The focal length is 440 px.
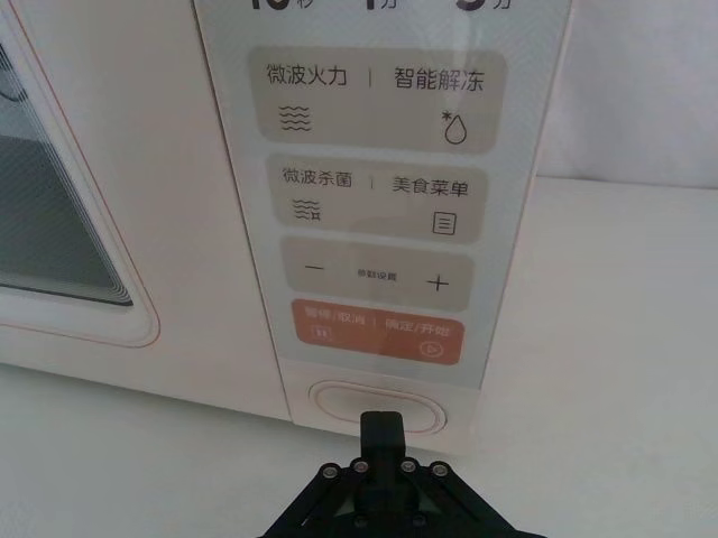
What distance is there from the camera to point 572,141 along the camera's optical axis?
15.08 inches

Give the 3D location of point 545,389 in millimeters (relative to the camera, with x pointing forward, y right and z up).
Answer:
(236, 101, -63)

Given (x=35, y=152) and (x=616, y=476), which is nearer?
(x=35, y=152)

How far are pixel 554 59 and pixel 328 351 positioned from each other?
4.58 inches

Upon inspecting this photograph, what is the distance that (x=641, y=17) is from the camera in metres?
0.311

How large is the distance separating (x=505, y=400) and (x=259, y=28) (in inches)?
8.16

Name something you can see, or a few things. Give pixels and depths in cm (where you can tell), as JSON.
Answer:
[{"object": "orange-red key", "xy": [378, 332], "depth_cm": 15.1}, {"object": "button", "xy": [380, 407]}, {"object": "control panel", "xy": [376, 202], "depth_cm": 11.8}]

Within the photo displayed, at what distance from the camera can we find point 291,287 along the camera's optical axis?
0.147 m

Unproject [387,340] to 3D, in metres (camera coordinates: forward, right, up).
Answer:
(0.152, 0.010, -0.024)

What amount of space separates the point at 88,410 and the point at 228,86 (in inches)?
8.15

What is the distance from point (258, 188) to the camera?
12.4 cm

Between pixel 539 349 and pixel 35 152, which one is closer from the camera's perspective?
pixel 35 152

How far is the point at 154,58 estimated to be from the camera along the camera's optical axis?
0.107 meters

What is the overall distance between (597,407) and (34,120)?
0.873 feet

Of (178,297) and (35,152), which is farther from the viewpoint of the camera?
(178,297)

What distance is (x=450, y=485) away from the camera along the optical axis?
5.21 inches

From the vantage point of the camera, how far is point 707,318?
268 mm

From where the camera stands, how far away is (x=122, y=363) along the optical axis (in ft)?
0.681
